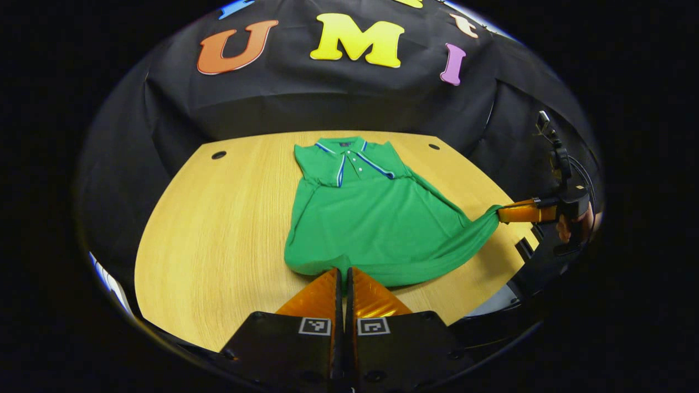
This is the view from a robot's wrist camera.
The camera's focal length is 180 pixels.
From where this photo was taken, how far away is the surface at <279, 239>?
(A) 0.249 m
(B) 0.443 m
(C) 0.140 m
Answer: (A)
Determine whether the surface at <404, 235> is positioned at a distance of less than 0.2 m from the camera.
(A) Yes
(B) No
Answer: (B)
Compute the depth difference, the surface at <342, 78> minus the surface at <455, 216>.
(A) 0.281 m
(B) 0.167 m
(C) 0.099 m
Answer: (B)
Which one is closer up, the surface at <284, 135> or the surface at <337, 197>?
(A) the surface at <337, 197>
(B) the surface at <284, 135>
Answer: (A)
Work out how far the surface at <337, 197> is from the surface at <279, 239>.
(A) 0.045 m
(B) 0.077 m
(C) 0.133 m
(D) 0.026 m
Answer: (C)
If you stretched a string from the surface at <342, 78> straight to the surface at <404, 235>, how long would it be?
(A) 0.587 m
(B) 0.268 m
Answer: (A)
